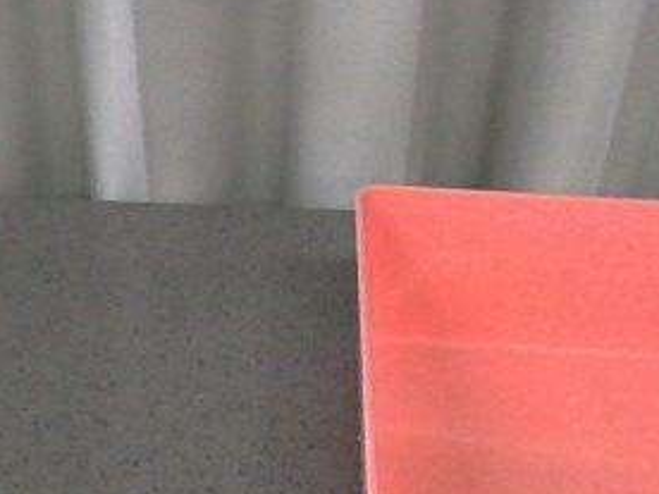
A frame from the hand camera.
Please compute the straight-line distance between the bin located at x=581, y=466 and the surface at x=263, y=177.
It's about 13.0 in.
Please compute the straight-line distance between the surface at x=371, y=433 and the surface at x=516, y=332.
It's about 9.2 in.
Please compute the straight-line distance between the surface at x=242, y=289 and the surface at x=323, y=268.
It's about 2.4 in.
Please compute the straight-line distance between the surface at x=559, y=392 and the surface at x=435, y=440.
It's about 3.4 in.
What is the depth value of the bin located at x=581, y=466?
Maybe 19.9 in.
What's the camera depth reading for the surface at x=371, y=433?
Close to 14.8 in.
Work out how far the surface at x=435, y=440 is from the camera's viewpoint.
I'd say 20.2 in.
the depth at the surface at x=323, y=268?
The surface at x=323, y=268 sits about 25.8 in away.
